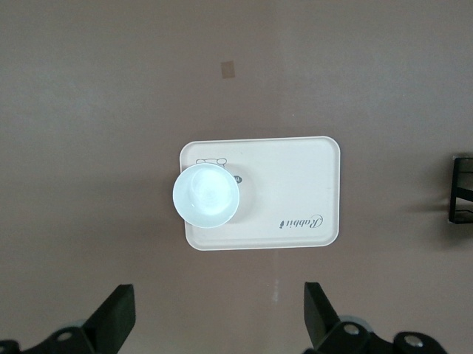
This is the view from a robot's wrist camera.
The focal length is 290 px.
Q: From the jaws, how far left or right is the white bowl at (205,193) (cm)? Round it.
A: Left 5 centimetres
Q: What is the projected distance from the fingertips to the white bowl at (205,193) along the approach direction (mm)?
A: 390 millimetres
